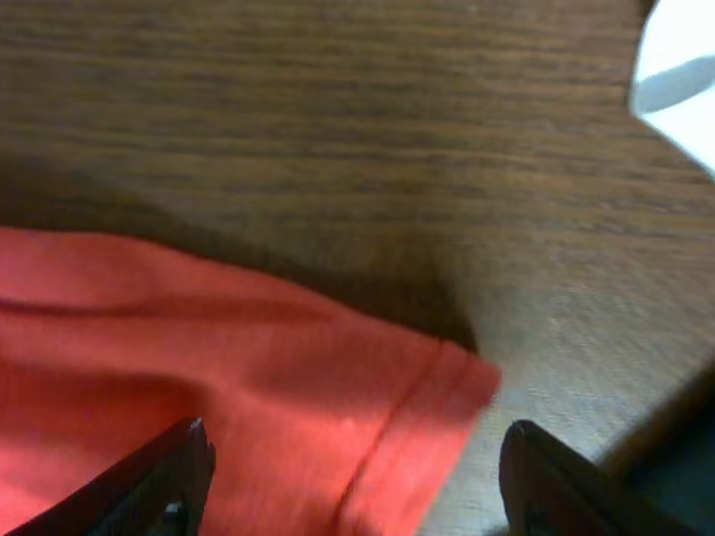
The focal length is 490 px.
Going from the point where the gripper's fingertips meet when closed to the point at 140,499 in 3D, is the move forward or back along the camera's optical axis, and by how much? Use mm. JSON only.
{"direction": "back", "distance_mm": 28}

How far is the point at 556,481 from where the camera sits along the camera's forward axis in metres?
0.07

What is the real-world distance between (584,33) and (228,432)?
0.12m

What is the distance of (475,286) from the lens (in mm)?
111

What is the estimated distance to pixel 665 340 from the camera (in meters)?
0.11

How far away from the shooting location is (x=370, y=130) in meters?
0.11

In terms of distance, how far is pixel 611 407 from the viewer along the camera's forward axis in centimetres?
11.1

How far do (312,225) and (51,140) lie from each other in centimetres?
6.7

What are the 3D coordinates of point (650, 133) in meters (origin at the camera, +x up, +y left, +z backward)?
(0.030, -0.064, -0.105)

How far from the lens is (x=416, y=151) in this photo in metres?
0.11

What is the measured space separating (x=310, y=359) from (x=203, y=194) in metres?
0.05

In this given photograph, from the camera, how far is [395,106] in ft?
0.36

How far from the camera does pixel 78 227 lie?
4.59 inches

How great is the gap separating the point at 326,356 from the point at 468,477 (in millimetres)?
44

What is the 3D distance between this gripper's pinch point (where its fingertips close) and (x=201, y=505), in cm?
3.1

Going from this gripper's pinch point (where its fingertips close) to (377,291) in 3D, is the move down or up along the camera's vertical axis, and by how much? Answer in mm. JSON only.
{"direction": "up", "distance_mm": 29}

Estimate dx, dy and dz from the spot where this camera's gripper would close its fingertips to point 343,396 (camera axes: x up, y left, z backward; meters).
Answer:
(0.005, 0.003, -0.017)

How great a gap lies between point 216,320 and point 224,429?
2.6cm

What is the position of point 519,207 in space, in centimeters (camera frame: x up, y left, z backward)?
(1.4, -3.6, -10.9)

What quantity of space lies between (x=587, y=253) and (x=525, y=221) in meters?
0.02

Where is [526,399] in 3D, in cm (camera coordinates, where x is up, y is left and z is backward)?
(-3.1, -3.9, -11.2)

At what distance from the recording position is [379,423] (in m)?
0.11
